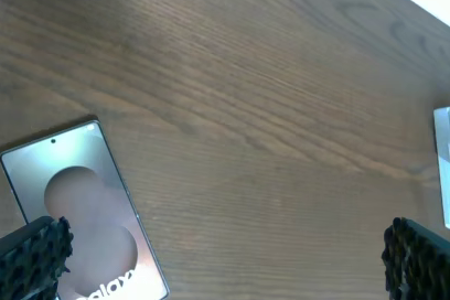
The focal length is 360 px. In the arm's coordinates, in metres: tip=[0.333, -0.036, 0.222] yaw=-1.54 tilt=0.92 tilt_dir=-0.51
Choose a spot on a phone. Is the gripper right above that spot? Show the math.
Phone: pixel (66, 183)
Going straight down, the gripper lands at: (60, 223)
Gap right in the image ≈ -0.001 m
Gap up in the image ≈ 0.030 m
Image right, in the arm's axes = (cos(yaw), sin(yaw)) = (cos(-1.54), sin(-1.54)) = (0.031, -1.000)
Image up, in the arm's axes = (-sin(yaw), cos(yaw)) = (1.000, 0.031)
Move = gap right * image right + gap up * image up = -0.001 * (0.031, -1.000) + 0.030 * (1.000, 0.031) = (0.030, 0.002) m
Target = tip + move = (0.333, -0.036) + (0.030, 0.002) = (0.363, -0.034) m
Distance to move = sqrt(0.030^2 + 0.002^2) = 0.030 m
Lined up (within 0.02 m)? 0.030 >= 0.02, so no
